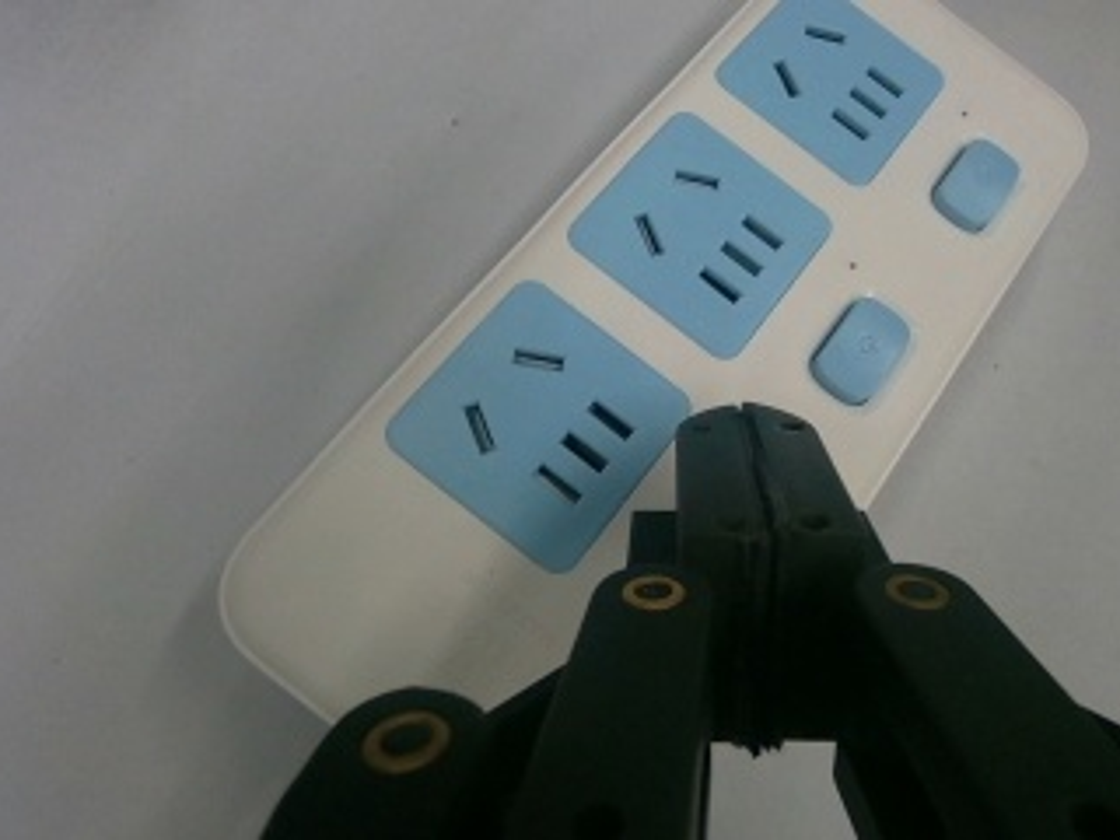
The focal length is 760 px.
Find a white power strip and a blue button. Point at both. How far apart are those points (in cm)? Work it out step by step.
White power strip: pixel (453, 579), depth ≈ 10.9 cm
Blue button: pixel (862, 351), depth ≈ 12.6 cm
Gap across the image ≈ 7.2 cm
Depth gap = 12.6 - 10.9 = 1.7 cm
Total distance = √(gap across the image² + depth gap²) = √(7.2² + 1.7²) = 7.4 cm
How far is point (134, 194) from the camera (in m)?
0.145
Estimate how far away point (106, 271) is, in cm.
14.1
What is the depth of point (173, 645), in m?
0.128
